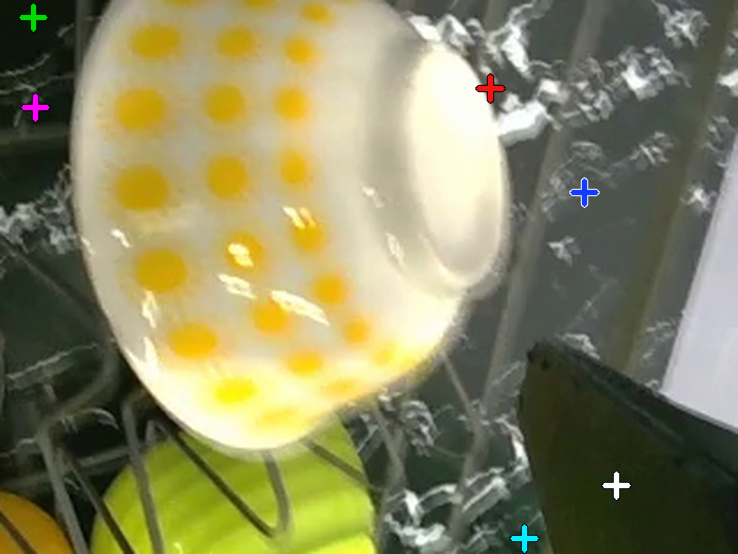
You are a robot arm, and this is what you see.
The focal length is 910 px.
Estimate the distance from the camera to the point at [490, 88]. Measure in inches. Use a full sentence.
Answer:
The distance between the lens and the point at [490, 88] is 13.8 inches.
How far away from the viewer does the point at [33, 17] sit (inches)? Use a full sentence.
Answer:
The distance from the camera to the point at [33, 17] is 8.8 inches.
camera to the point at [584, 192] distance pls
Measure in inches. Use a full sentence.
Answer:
In this image, the depth of the point at [584, 192] is roughly 16.7 inches.
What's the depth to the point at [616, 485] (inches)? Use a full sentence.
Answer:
The camera is separated from the point at [616, 485] by 3.8 inches.
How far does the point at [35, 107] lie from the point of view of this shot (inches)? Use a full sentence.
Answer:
From the look of it, the point at [35, 107] is 9.2 inches from the camera.
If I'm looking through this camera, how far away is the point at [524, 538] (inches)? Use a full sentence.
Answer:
From the lens, the point at [524, 538] is about 5.0 inches away.
